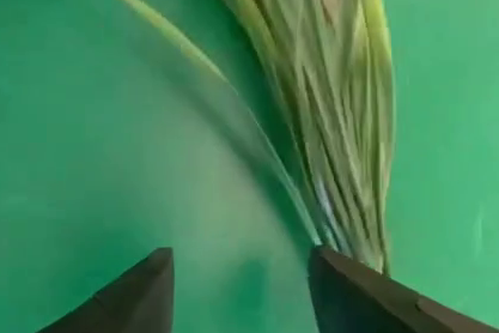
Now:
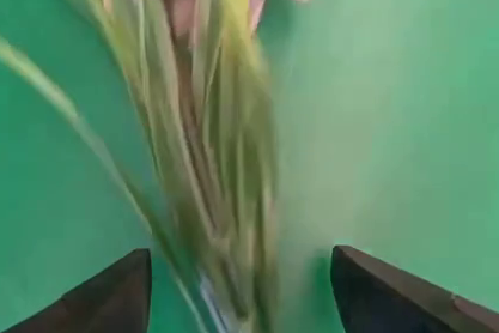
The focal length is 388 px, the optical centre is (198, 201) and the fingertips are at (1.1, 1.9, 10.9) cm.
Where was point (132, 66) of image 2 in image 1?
[266, 41]
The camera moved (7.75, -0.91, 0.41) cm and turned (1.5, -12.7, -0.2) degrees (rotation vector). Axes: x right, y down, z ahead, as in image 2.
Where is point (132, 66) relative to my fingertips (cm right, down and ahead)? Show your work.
Match in image 1: (266, 41)
Lens distortion: small
Without the rotation = (266, 41) rotated by (-1.5, 12.7, 0.2) degrees = (359, 43)
Parallax in x = 359 - 132 = 227 px
Pixels from centre = 359 - 198 = 161 px
Depth = (focal length * move right - pixels from centre * move ahead) / parallax = (388 * 7.75 - 161 * 0.41) / 227 = (3007 - 66.01) / 227 = 2940.99 / 227 = 13.0 cm
Right of the camera = (x - centre x) * depth / focal length = (132 - 198) * 13.0 / 388 = -2.2 cm
Down from the camera = (y - centre y) * depth / focal length = (66 - 201) * 13.0 / 388 = -4.5 cm
Offset = (right, down, depth) - fingertips = (-2.2, -4.5, 13.0) - (1.1, 1.9, 10.9) = (-3.3, -6.4, 2.1) cm
Between the fingers? no
